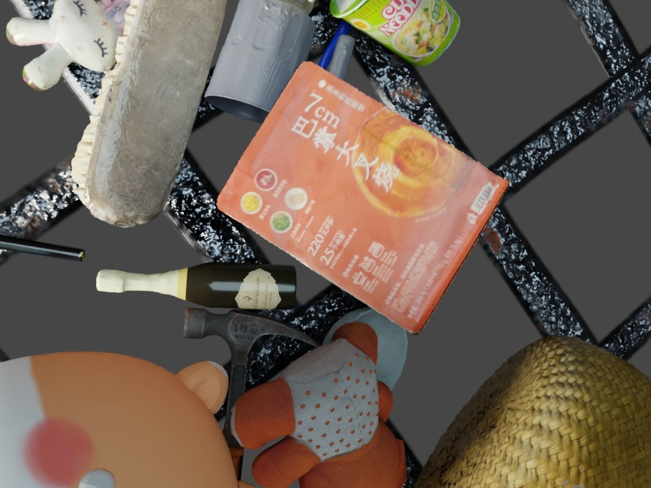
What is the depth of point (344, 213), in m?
0.590
